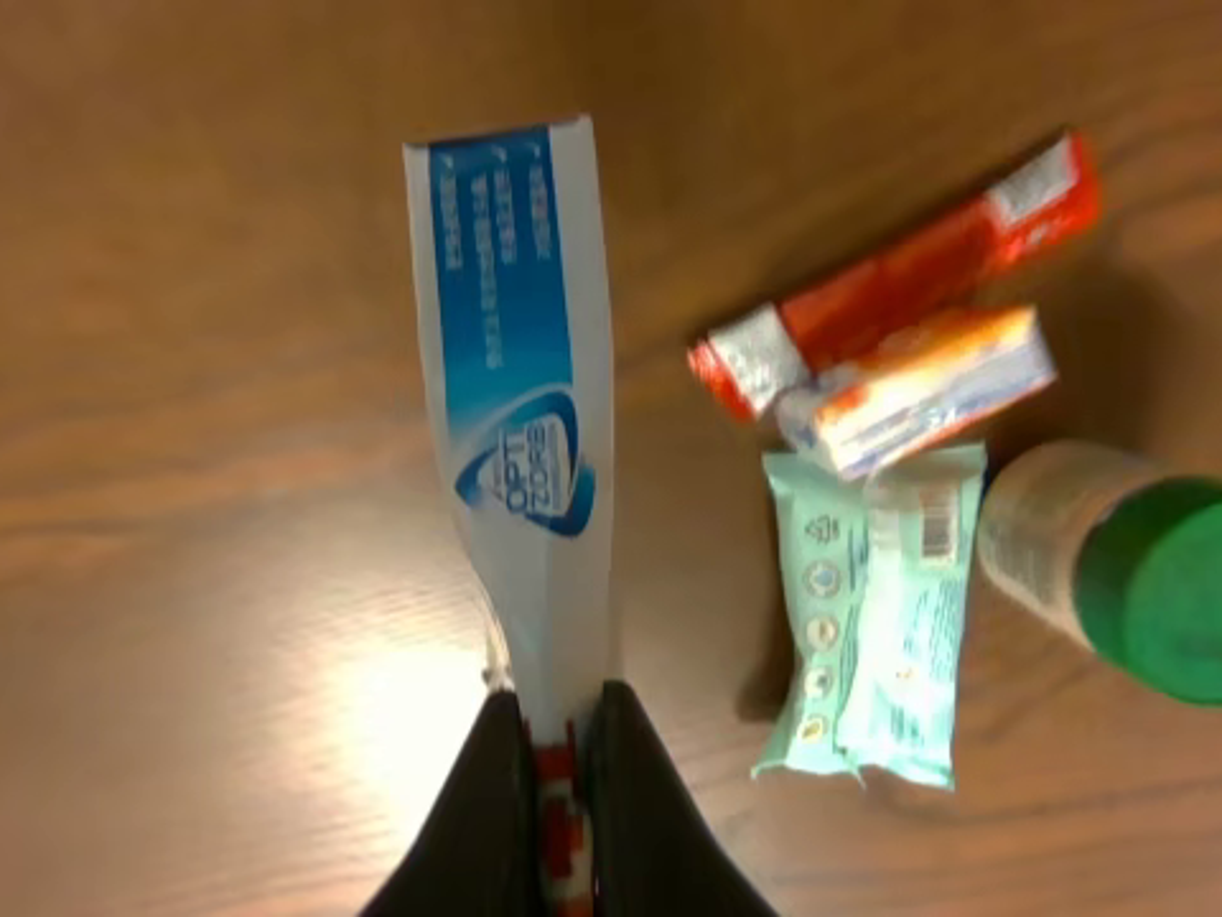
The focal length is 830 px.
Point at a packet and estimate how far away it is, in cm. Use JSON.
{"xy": [877, 538], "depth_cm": 29.3}
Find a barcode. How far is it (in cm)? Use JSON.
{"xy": [1042, 182], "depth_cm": 28.6}
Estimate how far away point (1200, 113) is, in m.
0.291
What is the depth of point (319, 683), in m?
0.323
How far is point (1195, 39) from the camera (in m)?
0.285
